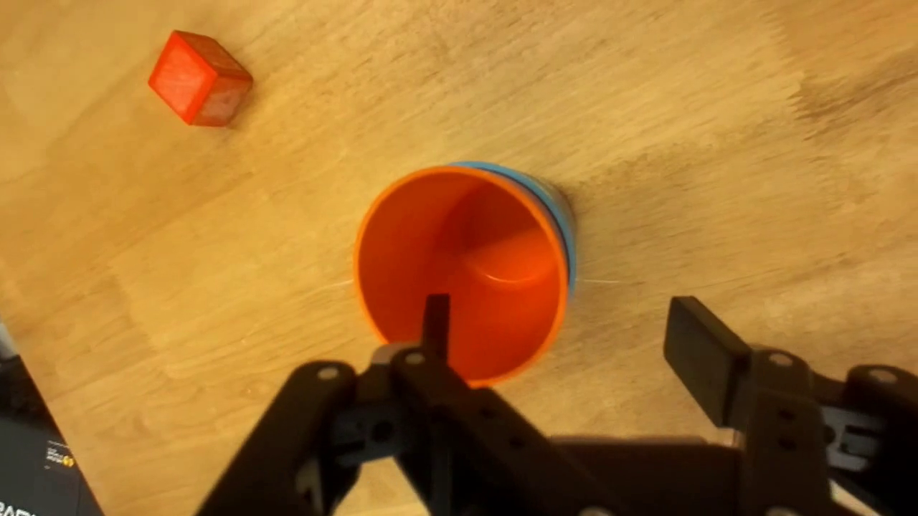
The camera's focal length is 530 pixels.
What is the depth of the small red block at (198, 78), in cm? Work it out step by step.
Real size ≈ 4.4 cm
Opposite edges: (170, 107), (226, 51)
Size in the image = √((226 − 170)² + (107 − 51)²) = 79 px
Depth = focal length × real size ÷ size in the image = 530 × 4.4 ÷ 79 = 29.5 cm
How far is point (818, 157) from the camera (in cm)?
22.4
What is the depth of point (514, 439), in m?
0.09
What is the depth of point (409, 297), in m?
0.21
